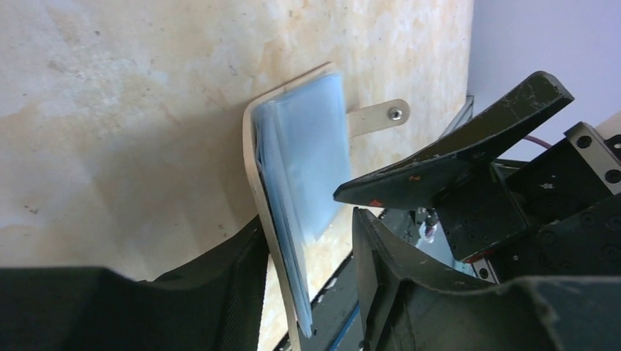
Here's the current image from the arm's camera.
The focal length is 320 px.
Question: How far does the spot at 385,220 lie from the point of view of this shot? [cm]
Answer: about 35 centimeters

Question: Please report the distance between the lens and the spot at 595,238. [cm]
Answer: about 13 centimeters

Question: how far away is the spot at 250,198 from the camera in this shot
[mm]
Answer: about 171 millimeters

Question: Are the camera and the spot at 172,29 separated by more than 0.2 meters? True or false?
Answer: false

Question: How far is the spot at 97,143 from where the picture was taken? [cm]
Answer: about 11 centimeters

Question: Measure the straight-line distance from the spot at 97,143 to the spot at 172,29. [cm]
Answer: about 5 centimeters

